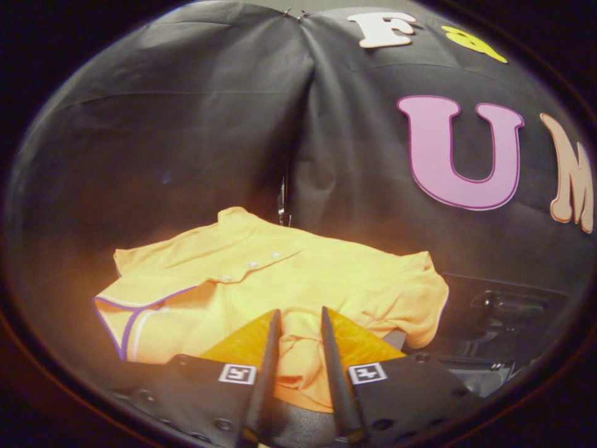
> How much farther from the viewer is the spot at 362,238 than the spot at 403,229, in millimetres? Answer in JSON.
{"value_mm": 84}
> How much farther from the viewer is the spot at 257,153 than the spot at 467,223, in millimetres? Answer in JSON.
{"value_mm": 140}
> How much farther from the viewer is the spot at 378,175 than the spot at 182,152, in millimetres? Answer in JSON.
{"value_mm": 95}
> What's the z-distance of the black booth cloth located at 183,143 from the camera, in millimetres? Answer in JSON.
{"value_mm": 370}
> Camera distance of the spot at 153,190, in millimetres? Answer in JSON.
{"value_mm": 367}
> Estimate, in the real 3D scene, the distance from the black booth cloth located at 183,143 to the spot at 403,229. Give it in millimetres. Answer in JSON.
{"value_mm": 570}
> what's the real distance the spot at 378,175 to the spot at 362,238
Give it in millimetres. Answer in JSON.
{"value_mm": 201}
